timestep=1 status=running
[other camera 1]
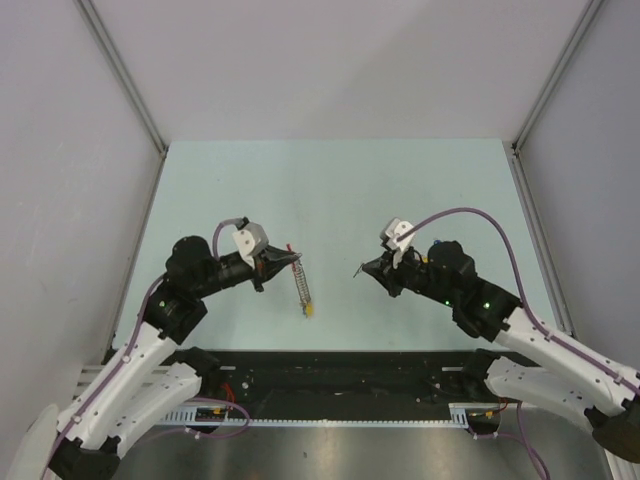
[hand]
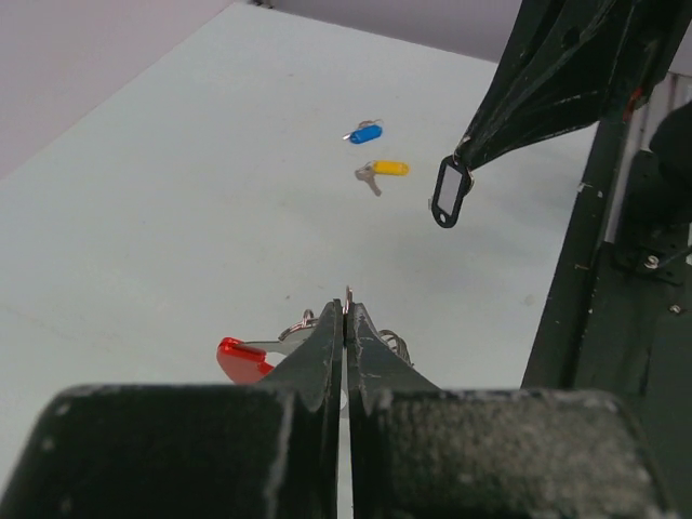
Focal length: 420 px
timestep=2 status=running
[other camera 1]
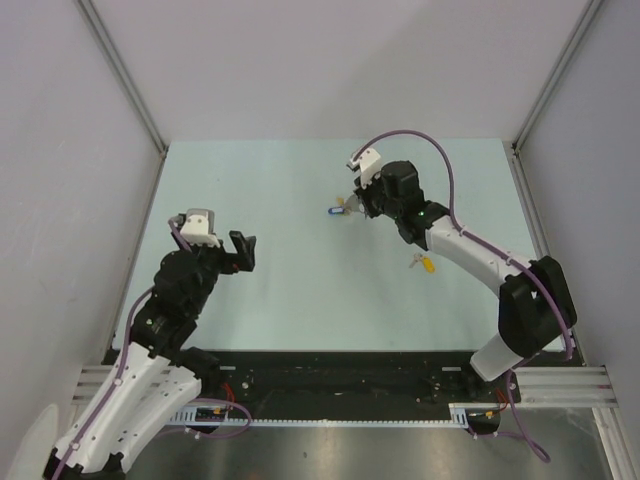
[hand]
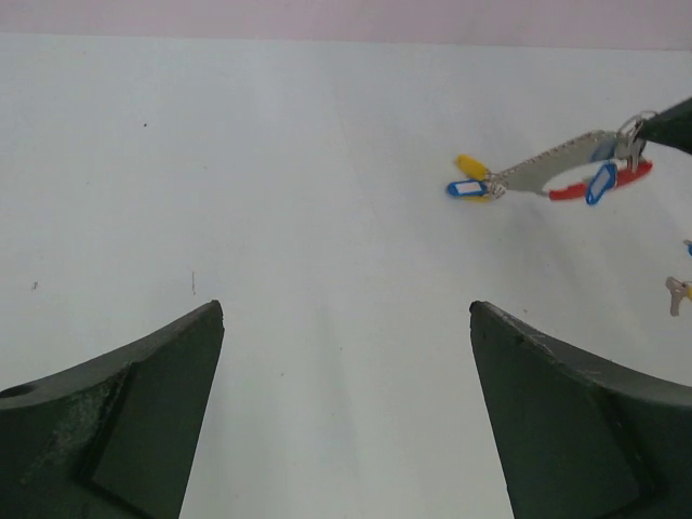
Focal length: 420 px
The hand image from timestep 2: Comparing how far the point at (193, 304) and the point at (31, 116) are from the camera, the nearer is the point at (193, 304).
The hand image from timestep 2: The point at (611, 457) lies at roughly seven centimetres from the camera.
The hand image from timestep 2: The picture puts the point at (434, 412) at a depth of thirty-eight centimetres.
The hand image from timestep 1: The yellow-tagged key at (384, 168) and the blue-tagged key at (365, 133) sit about eight centimetres from each other.
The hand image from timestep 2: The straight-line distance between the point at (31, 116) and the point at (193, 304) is thirty-two centimetres.
